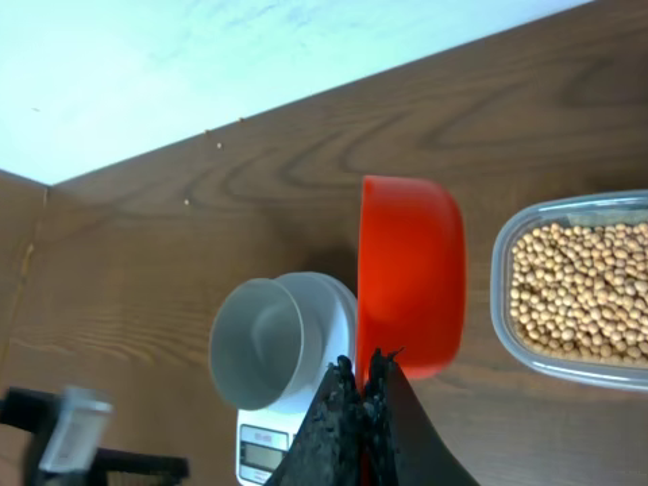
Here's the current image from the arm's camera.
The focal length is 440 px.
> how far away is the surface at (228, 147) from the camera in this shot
It's about 65 centimetres away.
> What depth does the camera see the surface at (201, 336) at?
Looks like 58 centimetres.
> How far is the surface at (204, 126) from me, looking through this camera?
68 centimetres or so.
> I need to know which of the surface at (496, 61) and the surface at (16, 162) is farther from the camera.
The surface at (16, 162) is further away.
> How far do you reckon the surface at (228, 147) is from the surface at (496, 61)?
Close to 38 centimetres.
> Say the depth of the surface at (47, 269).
90 centimetres, roughly.
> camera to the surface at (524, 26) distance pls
Maybe 42 centimetres.
